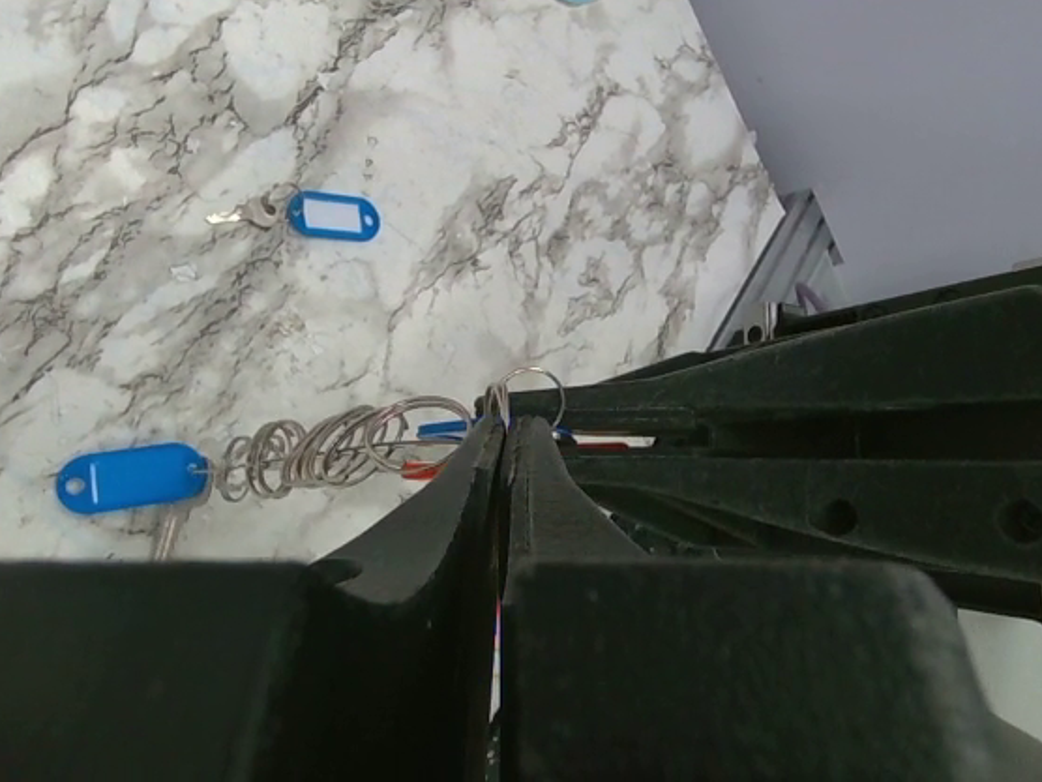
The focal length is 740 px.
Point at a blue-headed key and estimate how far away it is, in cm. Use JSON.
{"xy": [126, 481], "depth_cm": 27.0}
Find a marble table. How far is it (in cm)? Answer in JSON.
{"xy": [163, 107], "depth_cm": 30.5}
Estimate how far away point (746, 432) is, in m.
0.164
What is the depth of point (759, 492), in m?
0.154
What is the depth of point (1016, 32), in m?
0.556
